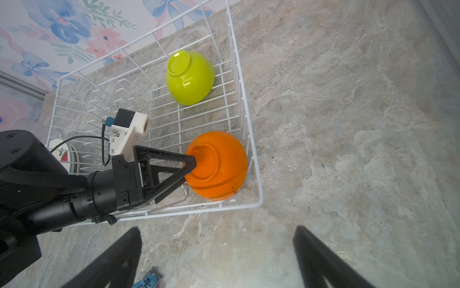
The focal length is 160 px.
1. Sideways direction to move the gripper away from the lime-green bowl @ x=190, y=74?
right
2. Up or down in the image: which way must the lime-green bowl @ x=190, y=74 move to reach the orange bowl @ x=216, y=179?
down
